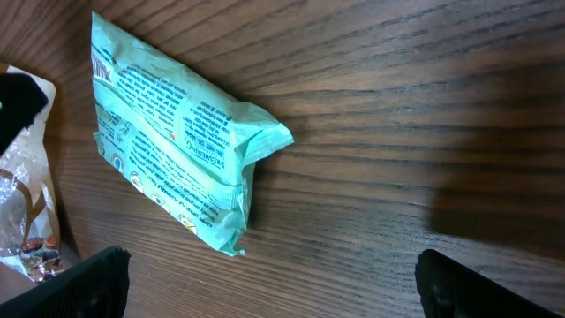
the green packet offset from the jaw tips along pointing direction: 3.8 cm.
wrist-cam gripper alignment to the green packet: Left 3.9 cm, then up 3.0 cm.
